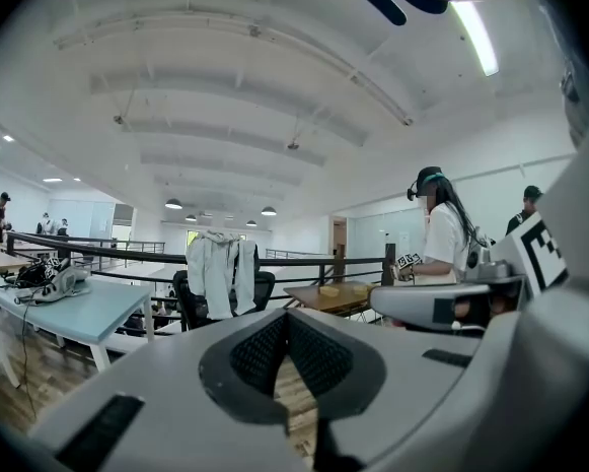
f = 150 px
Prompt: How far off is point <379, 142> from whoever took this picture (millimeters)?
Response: about 2837 mm

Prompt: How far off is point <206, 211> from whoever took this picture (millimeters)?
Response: about 6489 mm

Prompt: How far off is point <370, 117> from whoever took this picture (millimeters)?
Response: about 2416 mm

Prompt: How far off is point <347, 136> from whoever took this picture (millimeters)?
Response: about 2977 mm

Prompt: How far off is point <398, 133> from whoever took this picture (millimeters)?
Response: about 2415 mm

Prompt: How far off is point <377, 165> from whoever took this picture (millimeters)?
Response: about 2940 mm

